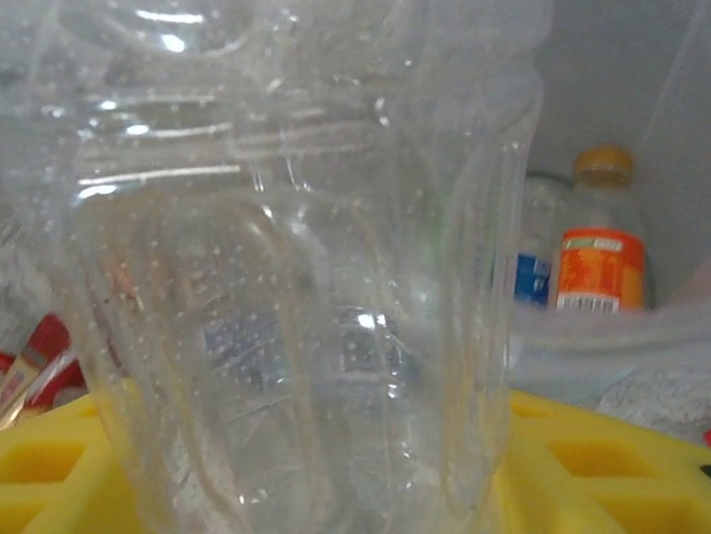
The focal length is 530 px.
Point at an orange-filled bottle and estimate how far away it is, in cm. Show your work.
Position in the image: (601, 258)
Edge pixels: (563, 229), (644, 229)
Apparent size = 644 - 563 = 81 px
True size ≈ 5.5 cm
Distance from the camera = focal length · true size / apparent size = 530 · 5.5 / 81 = 36.0 cm
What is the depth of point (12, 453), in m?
0.068
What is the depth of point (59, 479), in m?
0.071
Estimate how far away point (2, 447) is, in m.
0.069
